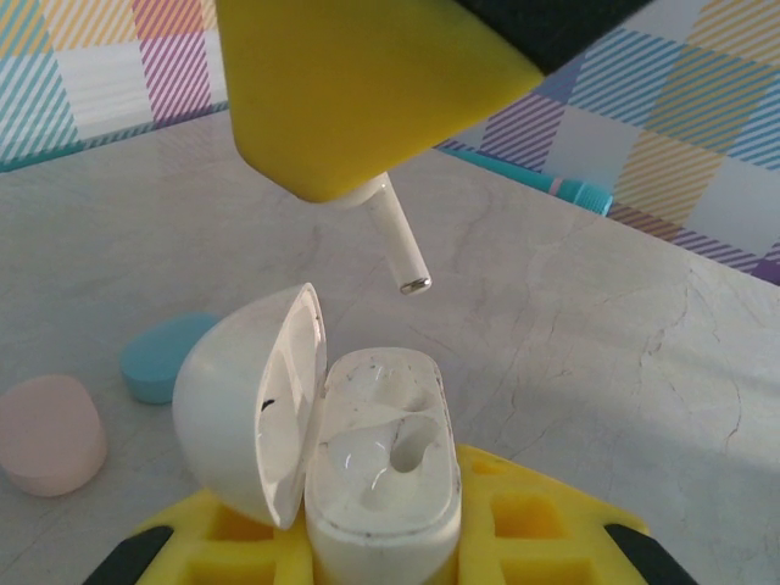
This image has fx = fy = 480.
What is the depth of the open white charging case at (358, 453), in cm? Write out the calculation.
Physical size ≈ 4.1 cm
Edge pixels: (203, 338), (459, 528)
Apparent size = sqrt((459 - 203)^2 + (528 - 338)^2) = 319 px
Distance = focal length * physical size / apparent size = 480 * 4.1 / 319 = 6.2 cm
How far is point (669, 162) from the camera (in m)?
0.532
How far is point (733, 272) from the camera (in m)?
0.467
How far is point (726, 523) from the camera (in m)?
0.257
